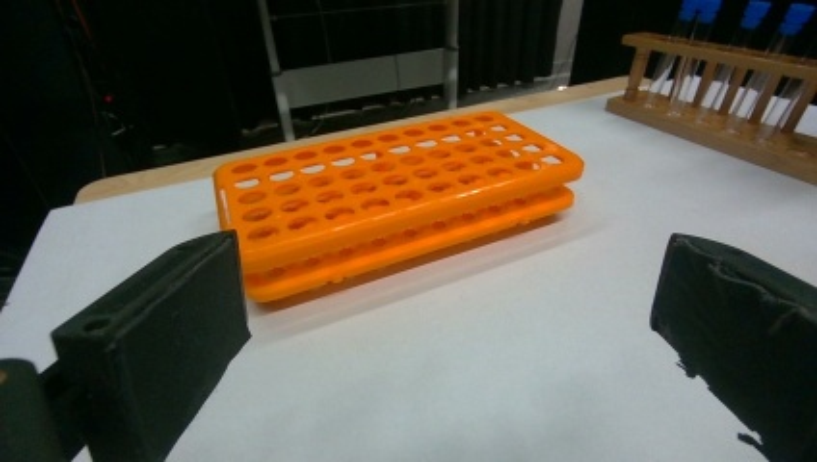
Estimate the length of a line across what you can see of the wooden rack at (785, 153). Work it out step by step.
True size ≈ 8.8 cm
Edges: (710, 147), (734, 50)
Size in pixels = sqrt((734 - 710)^2 + (147 - 50)^2) = 100 px
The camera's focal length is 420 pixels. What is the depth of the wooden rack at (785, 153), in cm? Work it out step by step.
Depth = focal length * true size / size in pixels = 420 * 8.8 / 100 = 37.0 cm
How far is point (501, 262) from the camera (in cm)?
28.2
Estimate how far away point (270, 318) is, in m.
0.25
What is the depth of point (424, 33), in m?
2.17
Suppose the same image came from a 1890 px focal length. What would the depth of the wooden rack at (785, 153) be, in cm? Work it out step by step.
Depth = focal length * true size / size in pixels = 1890 * 8.8 / 100 = 166.3 cm
